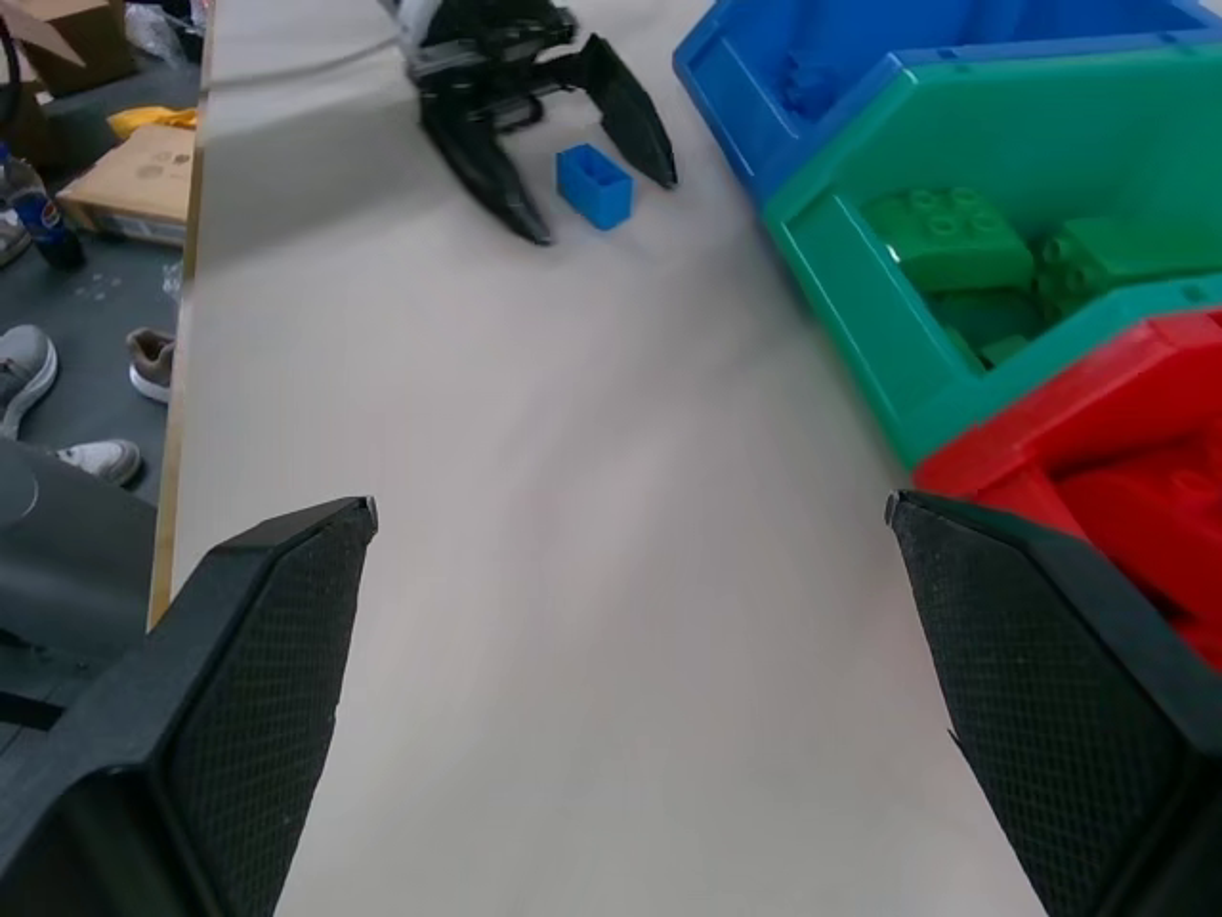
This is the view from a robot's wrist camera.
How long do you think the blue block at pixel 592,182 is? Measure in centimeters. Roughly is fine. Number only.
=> 4
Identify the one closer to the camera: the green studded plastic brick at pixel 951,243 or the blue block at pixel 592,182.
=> green studded plastic brick
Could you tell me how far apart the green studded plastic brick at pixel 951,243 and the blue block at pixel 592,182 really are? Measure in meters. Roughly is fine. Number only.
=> 0.14
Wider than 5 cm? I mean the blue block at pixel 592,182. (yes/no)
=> no
